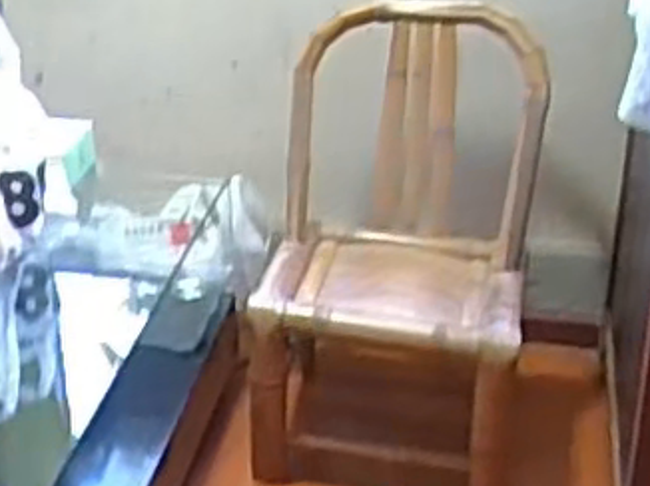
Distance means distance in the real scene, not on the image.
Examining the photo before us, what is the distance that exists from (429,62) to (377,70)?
0.10m

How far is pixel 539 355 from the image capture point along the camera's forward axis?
2260mm

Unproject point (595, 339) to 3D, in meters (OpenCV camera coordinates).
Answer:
(0.510, 0.181, 2.221)

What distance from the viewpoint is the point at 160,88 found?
7.428ft

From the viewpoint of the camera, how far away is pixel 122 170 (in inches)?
91.94

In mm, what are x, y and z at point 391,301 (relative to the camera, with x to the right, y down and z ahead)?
(103, 90, 1813)

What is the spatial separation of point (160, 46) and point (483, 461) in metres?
1.01

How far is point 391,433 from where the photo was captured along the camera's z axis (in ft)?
6.24

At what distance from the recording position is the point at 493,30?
184.0 cm

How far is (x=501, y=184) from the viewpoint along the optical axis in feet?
6.12

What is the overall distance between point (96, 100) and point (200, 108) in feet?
0.70

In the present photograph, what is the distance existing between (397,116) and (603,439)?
62.6cm

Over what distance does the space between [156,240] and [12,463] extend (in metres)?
0.93

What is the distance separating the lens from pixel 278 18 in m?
2.17

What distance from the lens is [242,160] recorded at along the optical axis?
2267mm

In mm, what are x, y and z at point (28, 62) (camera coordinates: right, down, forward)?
(-596, -362, 2292)

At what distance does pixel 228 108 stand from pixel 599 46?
72.5 centimetres

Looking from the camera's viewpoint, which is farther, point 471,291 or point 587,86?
point 587,86

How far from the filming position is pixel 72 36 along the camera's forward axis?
89.26 inches
